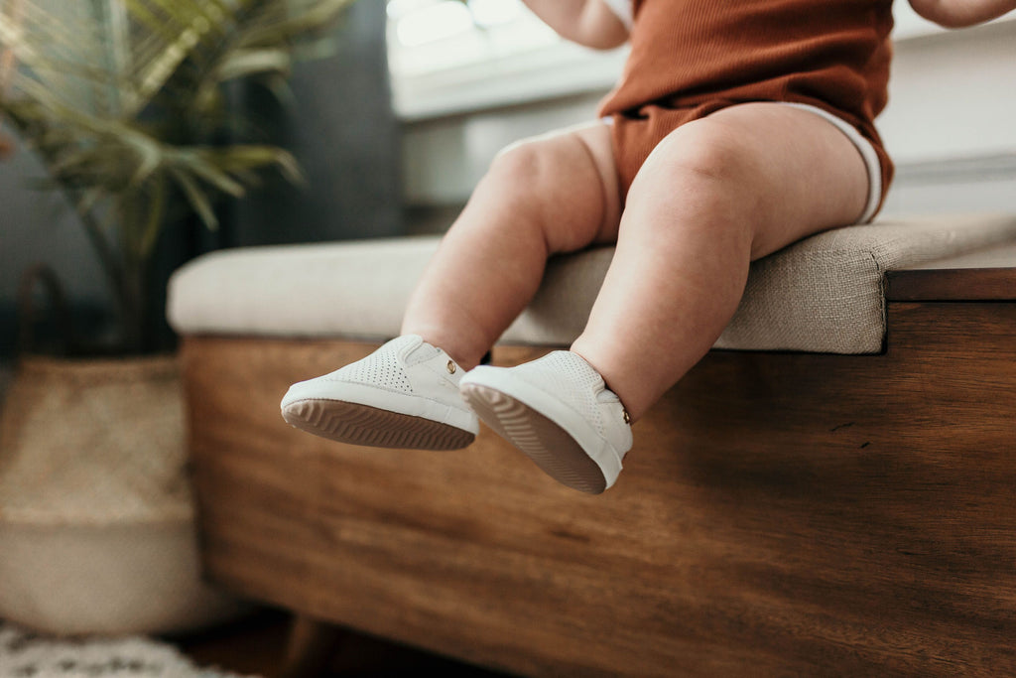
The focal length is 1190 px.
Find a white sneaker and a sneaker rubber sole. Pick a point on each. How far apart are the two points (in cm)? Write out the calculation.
White sneaker: at (387, 399), depth ≈ 70.7 cm
Sneaker rubber sole: at (374, 426), depth ≈ 73.0 cm
Gap in the image plane ≈ 2.0 cm
Depth gap = 73.0 − 70.7 = 2.3 cm
Total distance = √(gap in the image plane² + depth gap²) = √(2.0² + 2.3²) = 3.0 cm
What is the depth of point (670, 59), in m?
0.86
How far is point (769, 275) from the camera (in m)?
0.76
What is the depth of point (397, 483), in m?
1.00
